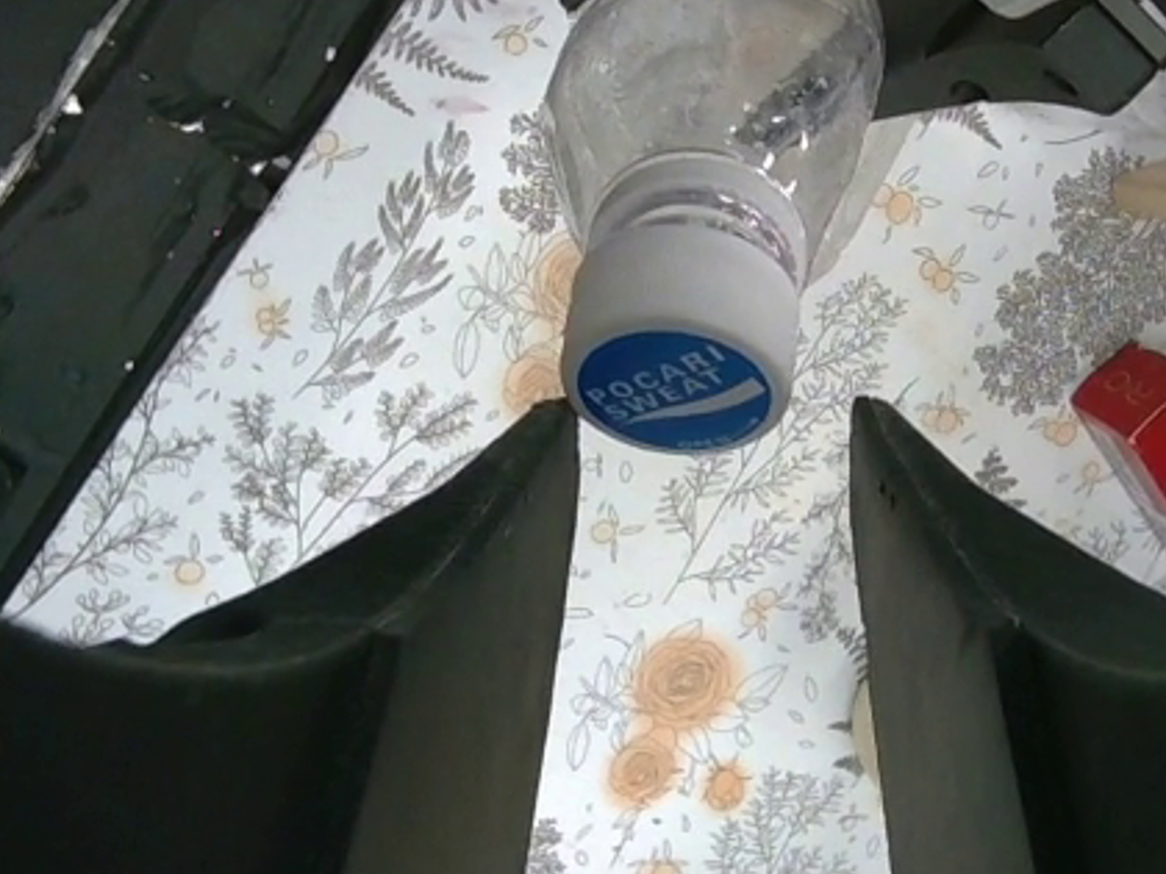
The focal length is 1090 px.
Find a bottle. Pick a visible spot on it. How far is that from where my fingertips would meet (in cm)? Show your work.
Where the fingertips would meet: pixel (712, 424), depth ≈ 14.9 cm
Bottle: pixel (717, 76), depth ≈ 16.7 cm
Ahead = object depth - fingertip depth = 16.7 - 14.9 = 1.8 cm
Right of the fingertips ≈ 0.1 cm
Down from the fingertips ≈ -5.1 cm
Straight-line distance = √(ahead² + right² + down²) = √(1.8² + 0.1² + (-5.1)²) = 5.4 cm
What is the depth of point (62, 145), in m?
0.350
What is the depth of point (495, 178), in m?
0.389
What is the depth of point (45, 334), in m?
0.360
